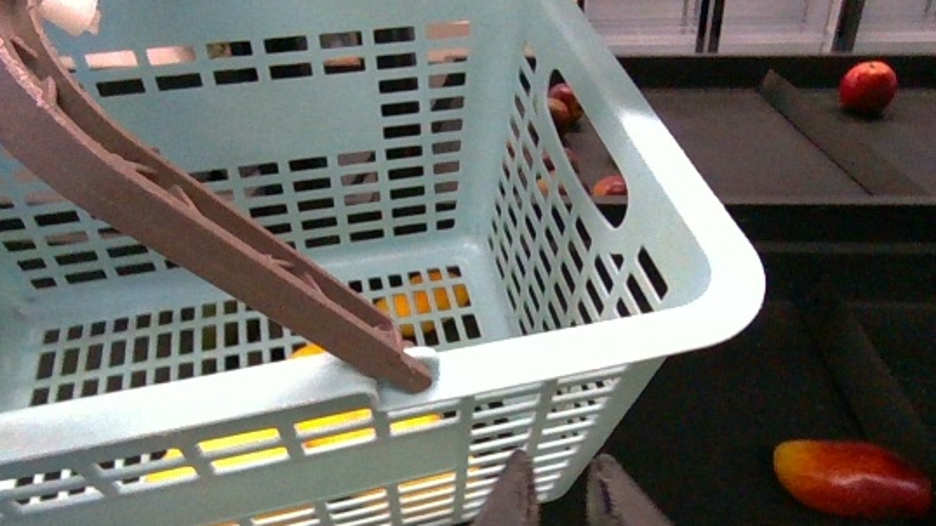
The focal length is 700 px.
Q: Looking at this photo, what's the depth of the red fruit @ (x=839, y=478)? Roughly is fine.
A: about 57 cm
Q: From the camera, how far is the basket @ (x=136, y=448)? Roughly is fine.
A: about 17 cm
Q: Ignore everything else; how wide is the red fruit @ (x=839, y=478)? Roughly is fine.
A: about 6 cm
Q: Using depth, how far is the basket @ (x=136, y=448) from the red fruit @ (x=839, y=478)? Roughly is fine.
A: about 55 cm
